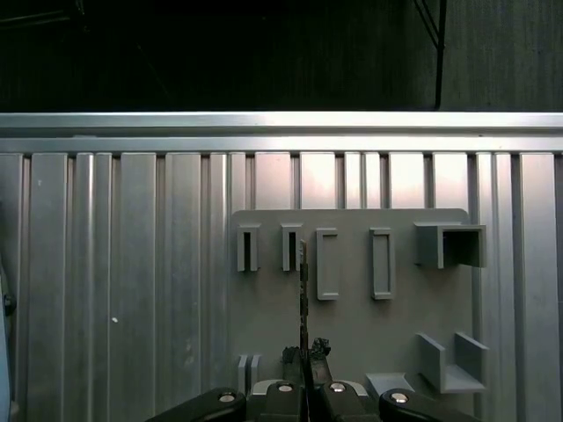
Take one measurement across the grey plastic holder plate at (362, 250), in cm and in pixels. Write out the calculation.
Real size: about 20.9 cm
Edges: (230, 298), (471, 293)
Size in pixels = sqrt((471 - 230)^2 + (298 - 293)^2) = 241 px
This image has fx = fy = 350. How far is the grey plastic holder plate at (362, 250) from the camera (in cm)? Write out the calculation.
Depth = focal length * real size / size in pixels = 350 * 20.9 / 241 = 30.4 cm
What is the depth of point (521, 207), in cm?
31.0
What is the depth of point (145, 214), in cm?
30.5
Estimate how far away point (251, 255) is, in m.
0.279
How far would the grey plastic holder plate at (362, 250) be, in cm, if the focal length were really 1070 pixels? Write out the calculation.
Depth = focal length * real size / size in pixels = 1070 * 20.9 / 241 = 92.8 cm
